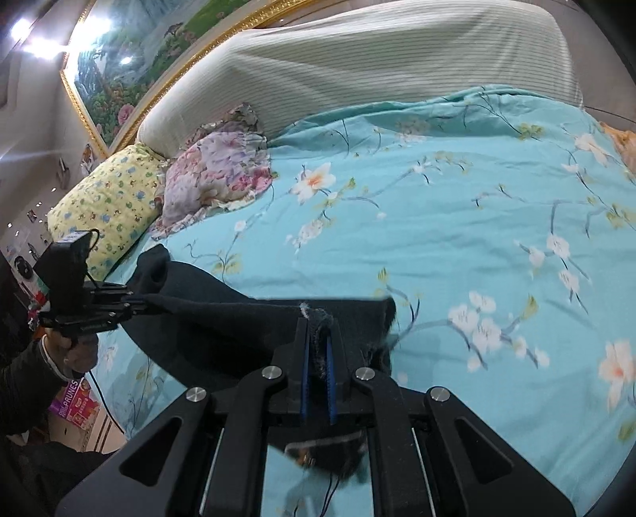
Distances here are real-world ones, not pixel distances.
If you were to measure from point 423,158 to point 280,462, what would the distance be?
0.421m

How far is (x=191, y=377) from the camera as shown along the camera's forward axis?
23.2 cm

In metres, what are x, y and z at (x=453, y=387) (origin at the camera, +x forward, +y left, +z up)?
(0.132, -0.094, -0.085)

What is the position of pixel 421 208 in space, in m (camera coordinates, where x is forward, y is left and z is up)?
(0.270, -0.126, 0.065)

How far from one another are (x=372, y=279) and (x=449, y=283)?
77mm

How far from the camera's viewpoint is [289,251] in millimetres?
341

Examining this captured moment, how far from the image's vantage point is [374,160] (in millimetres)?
409

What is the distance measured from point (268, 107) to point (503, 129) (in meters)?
0.529

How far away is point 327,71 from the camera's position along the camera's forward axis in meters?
0.427

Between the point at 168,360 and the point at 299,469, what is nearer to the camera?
the point at 299,469

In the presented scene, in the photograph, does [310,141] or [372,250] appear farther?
[310,141]

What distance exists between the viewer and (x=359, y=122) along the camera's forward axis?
452 mm

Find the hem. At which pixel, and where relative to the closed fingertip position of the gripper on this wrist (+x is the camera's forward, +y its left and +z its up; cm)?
(388,346), offset (5.0, -5.6, -2.9)

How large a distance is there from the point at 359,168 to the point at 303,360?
0.394 metres

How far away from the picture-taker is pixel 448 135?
365 millimetres

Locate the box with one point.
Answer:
[76,404]

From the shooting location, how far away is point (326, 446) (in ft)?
0.449

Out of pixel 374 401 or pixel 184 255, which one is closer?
pixel 374 401

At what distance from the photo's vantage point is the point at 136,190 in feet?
2.162
